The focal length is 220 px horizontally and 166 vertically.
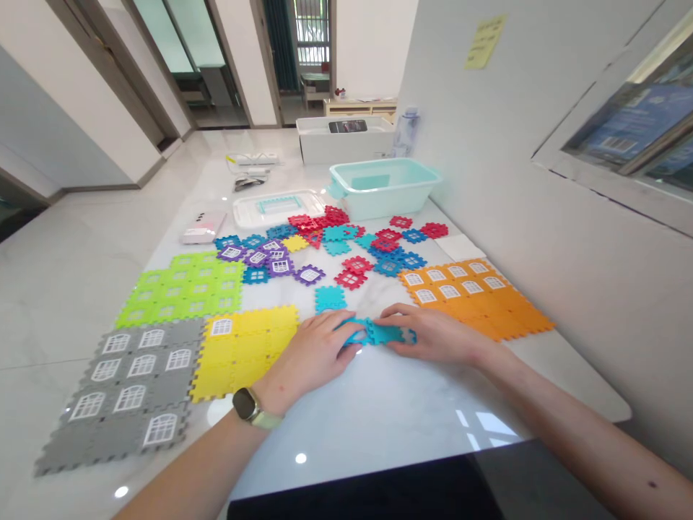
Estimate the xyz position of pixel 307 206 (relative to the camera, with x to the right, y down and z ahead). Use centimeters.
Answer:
(-10.7, -19.6, 60.9)

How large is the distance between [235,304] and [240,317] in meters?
0.037

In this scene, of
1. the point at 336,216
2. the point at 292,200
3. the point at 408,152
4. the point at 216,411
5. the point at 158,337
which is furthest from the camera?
the point at 408,152

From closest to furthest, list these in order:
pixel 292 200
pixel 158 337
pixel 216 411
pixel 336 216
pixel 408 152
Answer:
pixel 216 411, pixel 158 337, pixel 336 216, pixel 292 200, pixel 408 152

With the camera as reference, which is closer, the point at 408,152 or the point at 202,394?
the point at 202,394

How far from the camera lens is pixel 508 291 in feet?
1.382

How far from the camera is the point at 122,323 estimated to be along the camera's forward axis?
0.360 meters

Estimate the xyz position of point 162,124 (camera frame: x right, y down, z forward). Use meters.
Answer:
(-2.077, -2.023, 2.437)

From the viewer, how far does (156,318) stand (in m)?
0.368

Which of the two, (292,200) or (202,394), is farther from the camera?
(292,200)

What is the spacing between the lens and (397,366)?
0.320 m

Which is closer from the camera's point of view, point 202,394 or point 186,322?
point 202,394

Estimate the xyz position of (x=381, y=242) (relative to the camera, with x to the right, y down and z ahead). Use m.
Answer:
(0.076, -0.050, 0.487)

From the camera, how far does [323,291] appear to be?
1.353 ft

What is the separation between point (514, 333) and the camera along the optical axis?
360mm

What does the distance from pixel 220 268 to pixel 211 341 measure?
0.606ft

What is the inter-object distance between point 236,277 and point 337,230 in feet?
0.834

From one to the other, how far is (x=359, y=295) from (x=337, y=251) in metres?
0.142

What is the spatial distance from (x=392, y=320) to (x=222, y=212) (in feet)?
1.779

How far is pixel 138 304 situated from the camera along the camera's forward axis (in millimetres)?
387

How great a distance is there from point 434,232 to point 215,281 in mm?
499

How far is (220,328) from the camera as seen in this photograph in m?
0.352

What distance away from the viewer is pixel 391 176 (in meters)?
0.639
